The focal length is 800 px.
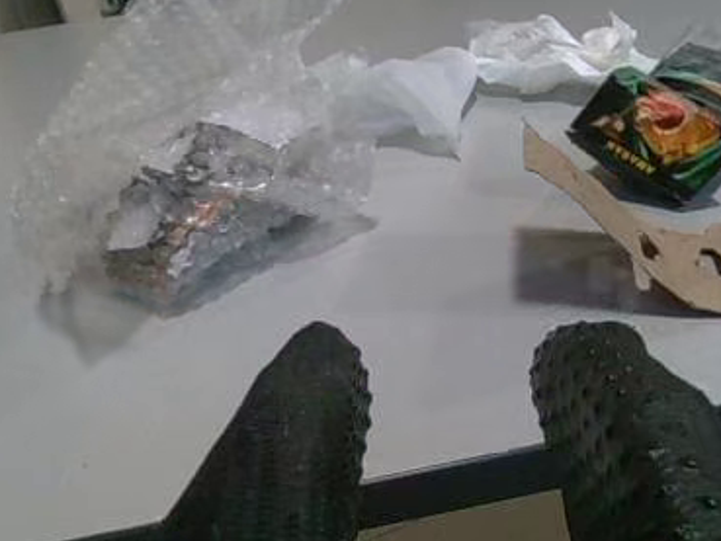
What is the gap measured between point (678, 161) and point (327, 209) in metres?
0.122

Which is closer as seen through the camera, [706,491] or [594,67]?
[706,491]

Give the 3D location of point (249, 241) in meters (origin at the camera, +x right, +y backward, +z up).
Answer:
(-0.037, -0.267, 0.010)

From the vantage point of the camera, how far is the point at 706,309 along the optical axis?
0.711 ft

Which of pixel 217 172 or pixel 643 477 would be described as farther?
pixel 217 172

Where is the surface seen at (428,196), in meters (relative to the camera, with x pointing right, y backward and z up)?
(0.027, -0.309, 0.029)

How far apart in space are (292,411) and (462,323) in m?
0.158

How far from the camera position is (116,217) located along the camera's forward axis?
261 mm

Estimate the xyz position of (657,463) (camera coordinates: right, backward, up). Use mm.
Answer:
(25, -65, -16)

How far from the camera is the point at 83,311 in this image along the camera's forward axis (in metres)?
0.260

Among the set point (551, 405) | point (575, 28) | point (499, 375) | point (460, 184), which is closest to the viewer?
point (551, 405)

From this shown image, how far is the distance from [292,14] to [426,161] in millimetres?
90

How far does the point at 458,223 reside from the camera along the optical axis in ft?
0.935

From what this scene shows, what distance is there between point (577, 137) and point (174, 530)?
9.74 inches

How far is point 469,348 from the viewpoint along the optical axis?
0.218 metres

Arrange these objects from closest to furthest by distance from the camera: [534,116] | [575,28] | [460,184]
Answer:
[460,184] < [534,116] < [575,28]

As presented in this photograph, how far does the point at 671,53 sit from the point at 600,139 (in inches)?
2.83

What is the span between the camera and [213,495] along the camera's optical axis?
67 mm

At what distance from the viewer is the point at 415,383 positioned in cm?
20.9

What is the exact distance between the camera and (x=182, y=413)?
0.698 ft

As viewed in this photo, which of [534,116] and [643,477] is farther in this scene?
[534,116]

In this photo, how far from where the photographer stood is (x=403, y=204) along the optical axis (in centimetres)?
30.6
